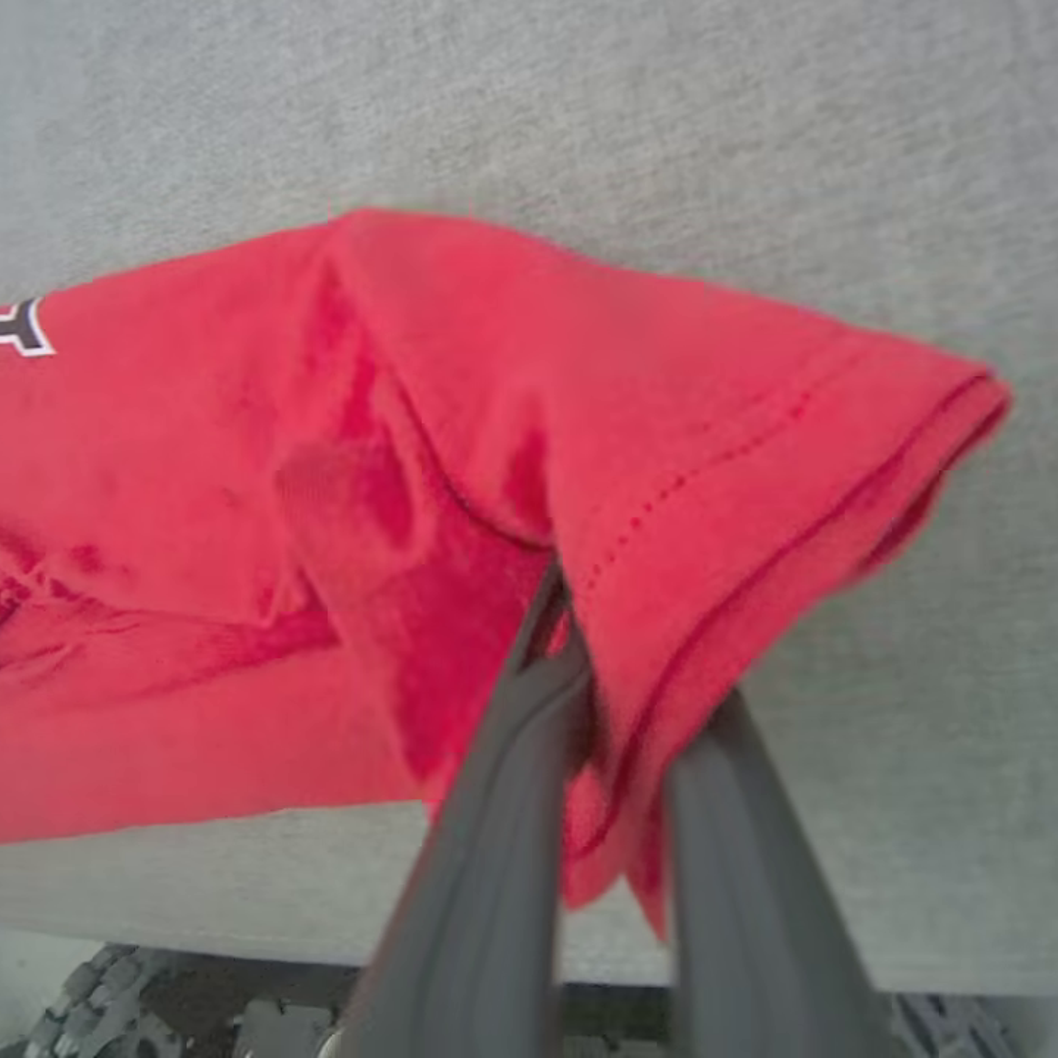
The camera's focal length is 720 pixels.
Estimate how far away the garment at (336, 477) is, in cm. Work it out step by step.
Real span: about 14.0 cm
Edges: (333, 803), (340, 218)
Apparent span = sqrt((340 - 333)^2 + (803 - 218)^2) = 585 px
Distance = focal length * real span / apparent span = 720 * 14.0 / 585 = 17.2 cm
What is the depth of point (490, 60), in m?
0.156
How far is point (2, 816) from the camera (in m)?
0.221
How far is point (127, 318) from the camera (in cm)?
18.8
